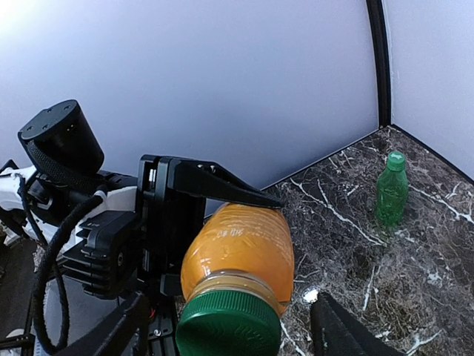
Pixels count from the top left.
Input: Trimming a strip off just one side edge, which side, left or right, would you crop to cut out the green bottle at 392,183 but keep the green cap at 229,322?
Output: right
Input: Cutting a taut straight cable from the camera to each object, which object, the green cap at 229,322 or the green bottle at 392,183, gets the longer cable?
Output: the green bottle
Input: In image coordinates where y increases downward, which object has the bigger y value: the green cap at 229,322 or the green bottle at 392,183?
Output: the green cap
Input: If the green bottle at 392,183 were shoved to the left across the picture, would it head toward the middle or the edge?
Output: the middle
